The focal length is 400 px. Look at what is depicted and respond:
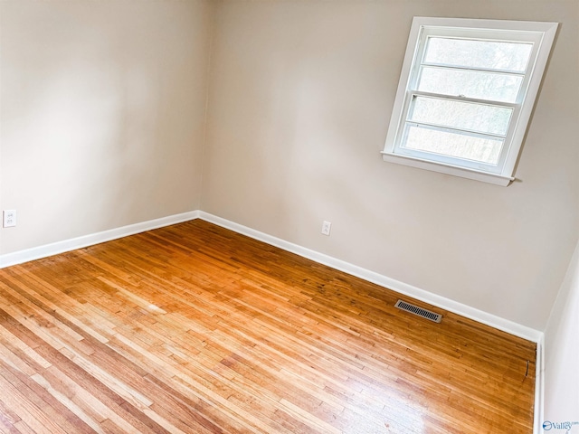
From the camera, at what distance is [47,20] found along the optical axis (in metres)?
2.49

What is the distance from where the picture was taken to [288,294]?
9.45 feet

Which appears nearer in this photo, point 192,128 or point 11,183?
point 11,183

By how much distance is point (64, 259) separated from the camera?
115 inches

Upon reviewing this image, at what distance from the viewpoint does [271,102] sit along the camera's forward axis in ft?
11.5

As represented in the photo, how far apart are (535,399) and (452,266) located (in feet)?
3.37

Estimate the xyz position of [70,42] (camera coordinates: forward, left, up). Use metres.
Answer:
(2.65, 1.45, 1.15)

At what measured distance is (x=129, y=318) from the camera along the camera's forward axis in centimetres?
232

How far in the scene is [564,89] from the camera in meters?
2.42

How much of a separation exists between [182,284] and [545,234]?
2.45m

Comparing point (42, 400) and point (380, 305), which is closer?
point (42, 400)

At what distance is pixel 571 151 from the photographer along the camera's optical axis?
8.05 ft

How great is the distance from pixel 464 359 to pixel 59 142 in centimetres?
301

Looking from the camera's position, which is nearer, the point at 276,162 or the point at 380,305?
the point at 380,305

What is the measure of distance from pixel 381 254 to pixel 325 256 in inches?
20.0

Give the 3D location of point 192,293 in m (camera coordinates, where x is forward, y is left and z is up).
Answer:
(2.71, 0.66, -0.52)

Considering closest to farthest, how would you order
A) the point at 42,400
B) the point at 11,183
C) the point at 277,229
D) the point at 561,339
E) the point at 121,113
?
the point at 42,400 < the point at 561,339 < the point at 11,183 < the point at 121,113 < the point at 277,229

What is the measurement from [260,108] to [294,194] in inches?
32.7

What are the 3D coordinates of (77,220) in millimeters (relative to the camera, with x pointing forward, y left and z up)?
(3088, 1631, -24)

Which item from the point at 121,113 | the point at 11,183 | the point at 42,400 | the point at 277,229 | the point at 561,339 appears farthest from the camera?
the point at 277,229

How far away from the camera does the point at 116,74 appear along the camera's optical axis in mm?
3010

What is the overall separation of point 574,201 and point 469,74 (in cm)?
105

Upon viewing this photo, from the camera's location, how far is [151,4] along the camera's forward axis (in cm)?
308
